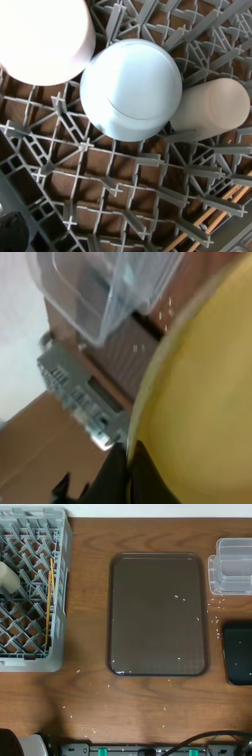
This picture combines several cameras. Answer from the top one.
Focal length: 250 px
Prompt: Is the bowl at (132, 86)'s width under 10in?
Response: yes

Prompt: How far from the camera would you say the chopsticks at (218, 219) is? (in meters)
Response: About 0.348m from the camera.

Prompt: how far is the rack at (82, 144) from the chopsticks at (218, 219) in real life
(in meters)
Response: Around 0.216m.

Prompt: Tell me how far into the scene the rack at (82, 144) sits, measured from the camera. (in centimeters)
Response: Depth: 31.2cm.

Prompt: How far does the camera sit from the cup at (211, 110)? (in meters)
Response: It's about 0.265m away.

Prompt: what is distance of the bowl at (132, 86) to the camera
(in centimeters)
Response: About 25.2cm from the camera.

